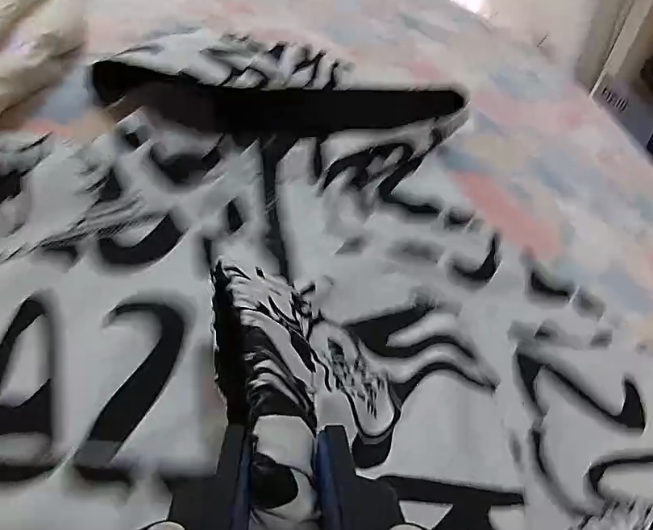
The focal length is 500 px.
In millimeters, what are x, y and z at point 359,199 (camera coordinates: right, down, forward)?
(21, -42, 312)

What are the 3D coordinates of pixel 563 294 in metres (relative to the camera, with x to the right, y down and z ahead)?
(0.172, 0.018, 0.330)

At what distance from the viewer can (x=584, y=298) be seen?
0.34m

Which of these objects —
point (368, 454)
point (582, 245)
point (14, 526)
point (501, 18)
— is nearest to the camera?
point (14, 526)

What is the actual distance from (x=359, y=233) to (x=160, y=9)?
1.276 feet

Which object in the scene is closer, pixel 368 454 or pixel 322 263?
pixel 368 454

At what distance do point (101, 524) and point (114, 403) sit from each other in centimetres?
5.2

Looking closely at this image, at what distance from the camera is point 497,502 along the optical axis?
190 mm

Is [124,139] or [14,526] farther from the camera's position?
[124,139]

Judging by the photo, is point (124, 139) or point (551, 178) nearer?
point (124, 139)

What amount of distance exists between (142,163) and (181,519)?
0.747 ft

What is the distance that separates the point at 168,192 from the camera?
264mm

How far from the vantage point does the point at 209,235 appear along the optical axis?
25.8 centimetres

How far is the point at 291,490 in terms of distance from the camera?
0.11 m

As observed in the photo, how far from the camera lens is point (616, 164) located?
58.8cm

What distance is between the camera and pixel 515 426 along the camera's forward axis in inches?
8.87

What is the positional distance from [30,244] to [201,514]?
0.636ft

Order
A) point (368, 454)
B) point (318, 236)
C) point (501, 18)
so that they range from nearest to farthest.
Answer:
point (368, 454), point (318, 236), point (501, 18)

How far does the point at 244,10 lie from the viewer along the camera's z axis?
1.779ft

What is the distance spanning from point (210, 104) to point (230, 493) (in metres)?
0.27

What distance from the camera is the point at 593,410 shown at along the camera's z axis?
0.25m

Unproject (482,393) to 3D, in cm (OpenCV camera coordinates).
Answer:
(7.8, 6.2, 23.1)

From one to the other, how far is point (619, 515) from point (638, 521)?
0.02 meters
